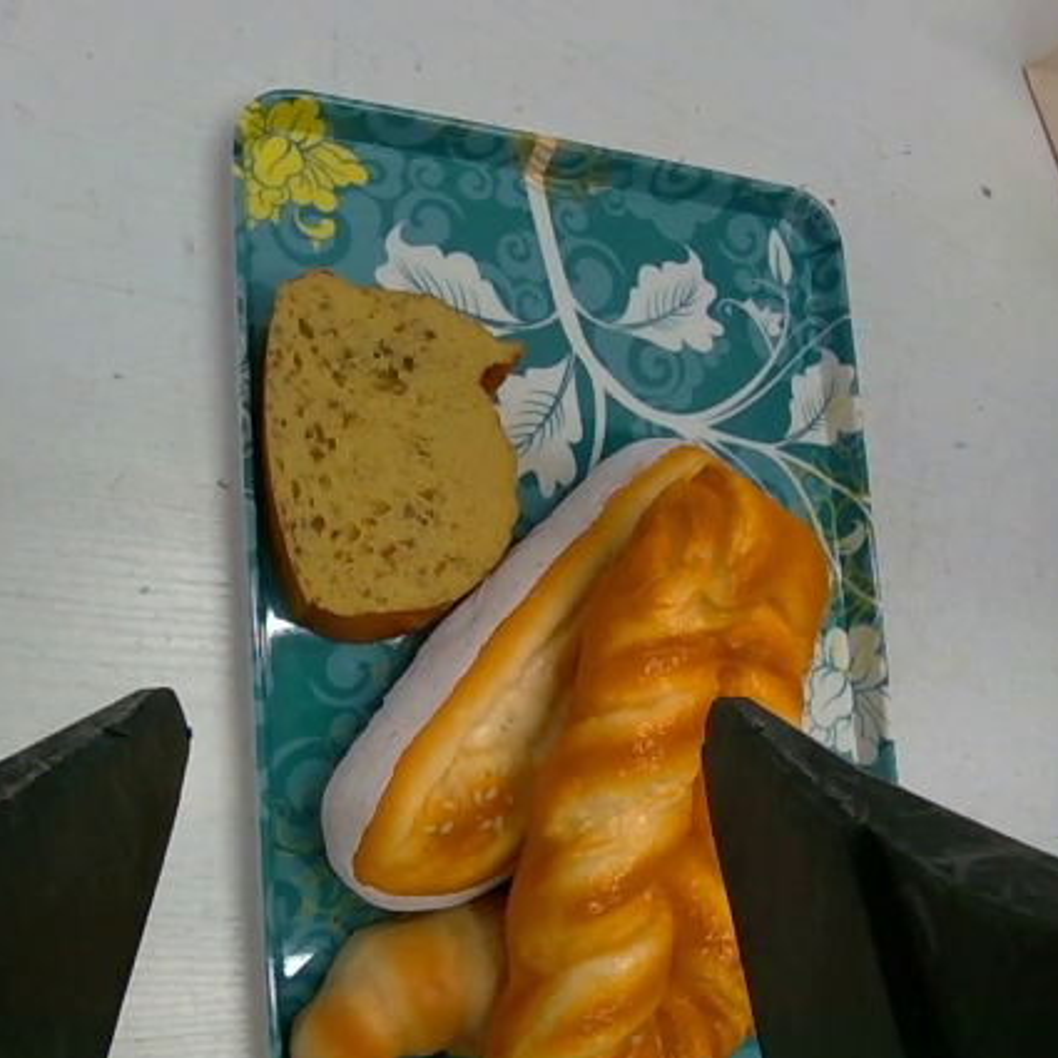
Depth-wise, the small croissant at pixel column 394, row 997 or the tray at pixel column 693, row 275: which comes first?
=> small croissant
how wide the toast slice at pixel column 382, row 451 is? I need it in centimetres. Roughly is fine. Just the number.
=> 9
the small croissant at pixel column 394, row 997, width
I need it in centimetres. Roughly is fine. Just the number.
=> 4
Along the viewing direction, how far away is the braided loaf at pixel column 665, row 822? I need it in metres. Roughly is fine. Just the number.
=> 0.28
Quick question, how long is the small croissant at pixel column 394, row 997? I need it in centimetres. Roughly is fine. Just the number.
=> 7
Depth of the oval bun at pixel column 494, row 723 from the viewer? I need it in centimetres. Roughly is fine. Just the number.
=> 30
